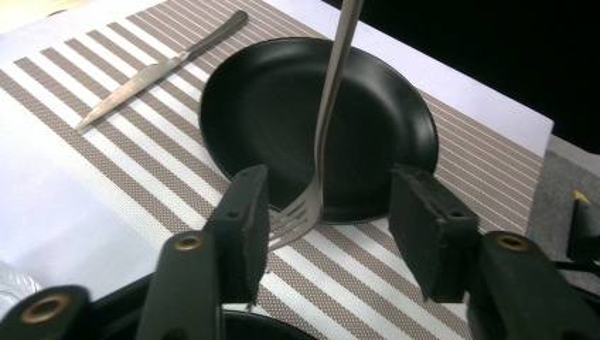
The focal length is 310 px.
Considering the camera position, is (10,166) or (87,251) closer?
(87,251)

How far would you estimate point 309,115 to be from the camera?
0.291 meters

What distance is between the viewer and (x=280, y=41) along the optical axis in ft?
1.030

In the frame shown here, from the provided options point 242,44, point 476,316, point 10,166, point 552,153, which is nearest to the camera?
point 476,316

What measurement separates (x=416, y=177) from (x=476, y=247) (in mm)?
27

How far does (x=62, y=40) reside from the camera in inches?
11.88

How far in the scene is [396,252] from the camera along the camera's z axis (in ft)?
0.782

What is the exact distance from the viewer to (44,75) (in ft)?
0.900

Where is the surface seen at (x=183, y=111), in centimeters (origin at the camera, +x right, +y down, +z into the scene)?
(-10.7, -5.4, 27.8)

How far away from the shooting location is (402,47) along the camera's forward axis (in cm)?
39.3

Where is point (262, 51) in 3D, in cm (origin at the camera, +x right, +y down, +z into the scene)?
(-3.8, -11.9, 30.7)

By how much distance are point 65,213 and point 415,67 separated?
378 millimetres

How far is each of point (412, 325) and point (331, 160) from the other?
137 mm

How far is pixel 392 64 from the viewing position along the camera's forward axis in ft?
1.212

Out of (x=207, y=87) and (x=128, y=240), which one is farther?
(x=207, y=87)

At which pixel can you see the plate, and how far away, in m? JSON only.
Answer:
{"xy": [283, 106], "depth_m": 0.291}

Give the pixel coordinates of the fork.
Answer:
(326, 121)

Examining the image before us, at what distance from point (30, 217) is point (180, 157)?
105mm

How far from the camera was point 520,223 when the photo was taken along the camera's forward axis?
273mm
